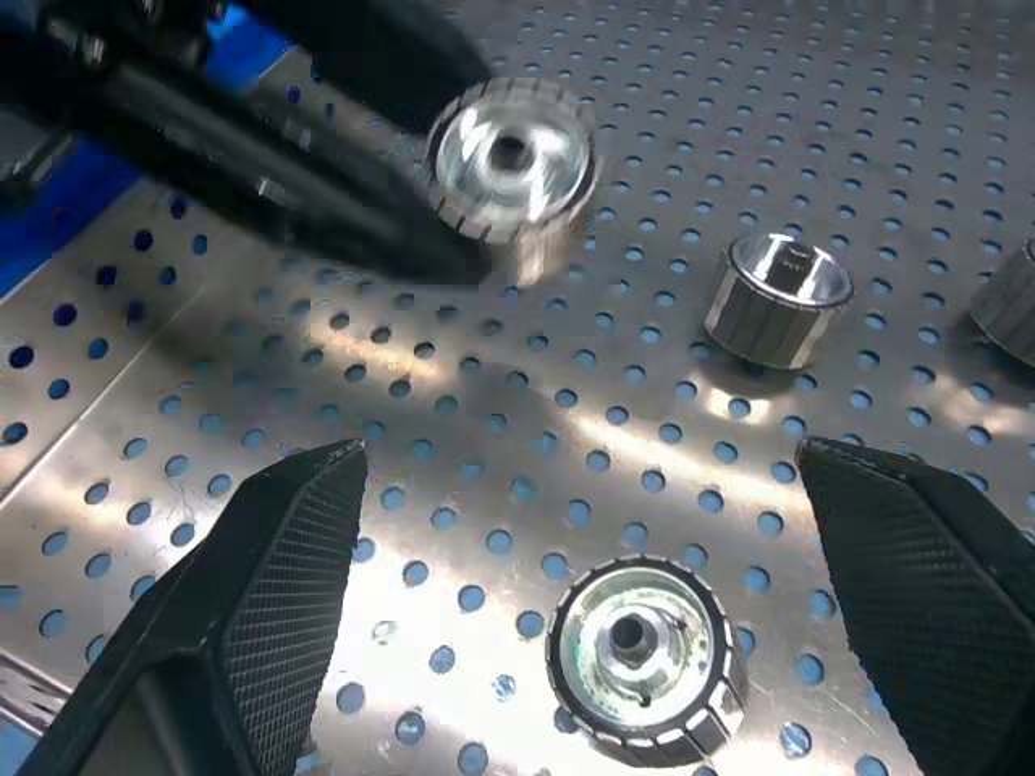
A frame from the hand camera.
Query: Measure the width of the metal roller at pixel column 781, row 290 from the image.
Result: 1.3 inches.
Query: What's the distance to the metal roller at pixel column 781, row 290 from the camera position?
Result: 6.7 inches.
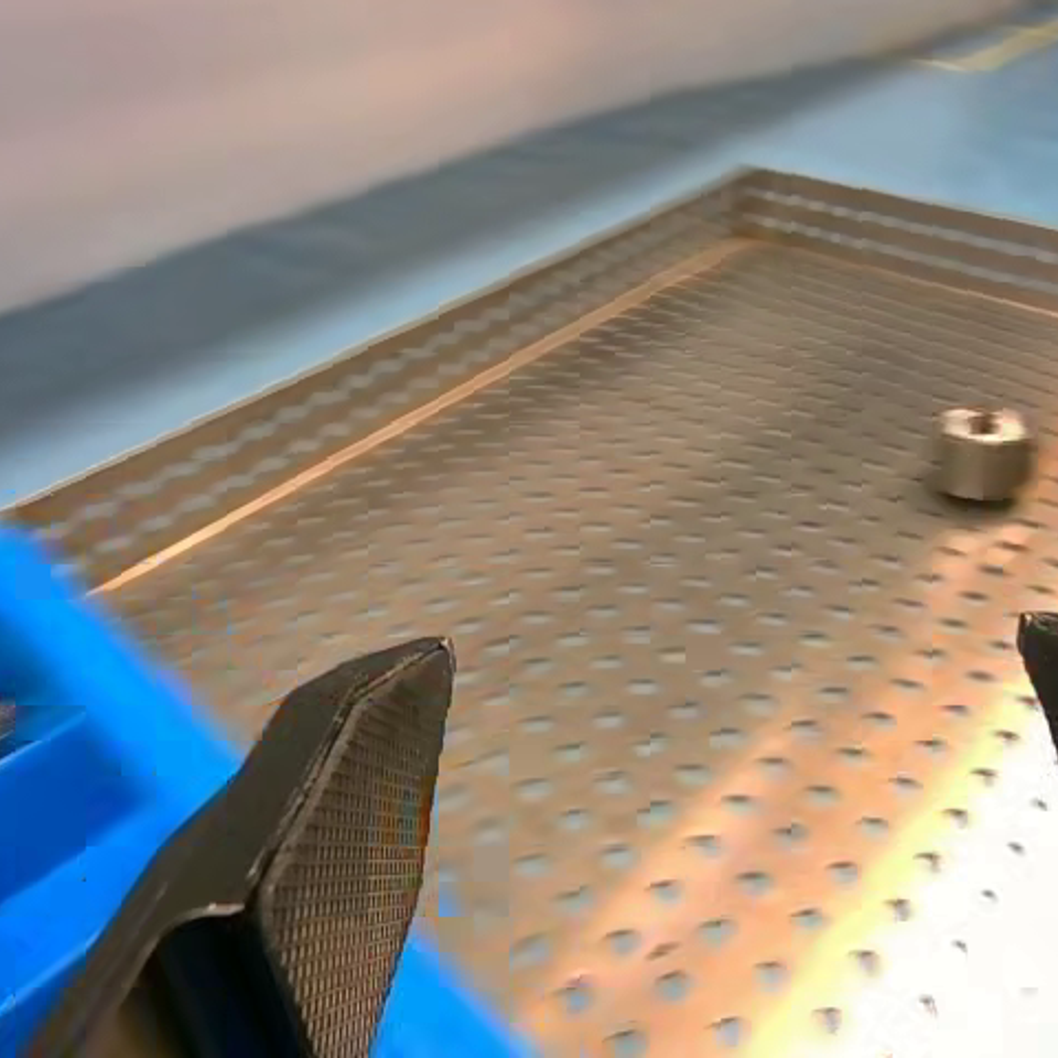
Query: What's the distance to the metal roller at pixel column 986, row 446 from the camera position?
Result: 11.5 inches.
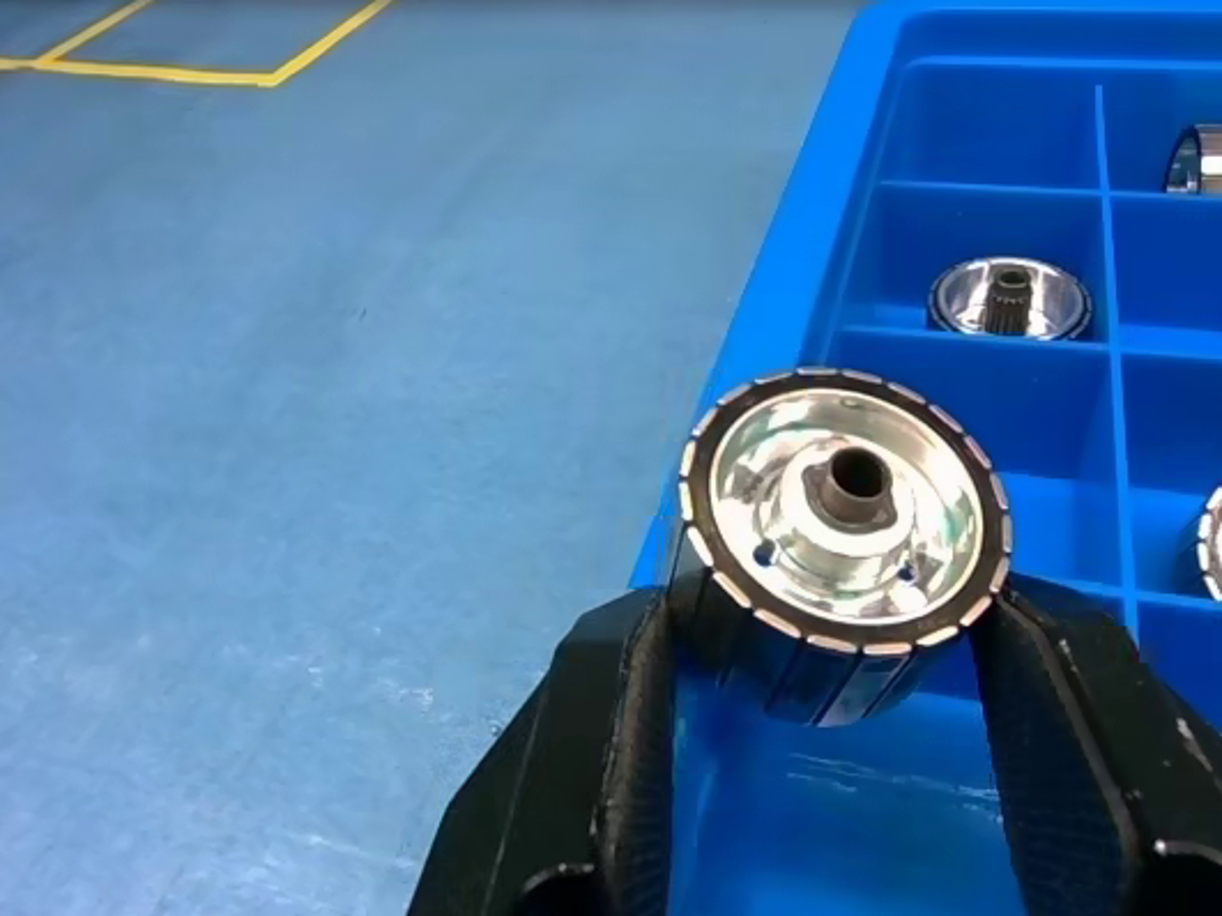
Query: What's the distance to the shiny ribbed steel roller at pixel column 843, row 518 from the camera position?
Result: 3.8 inches.
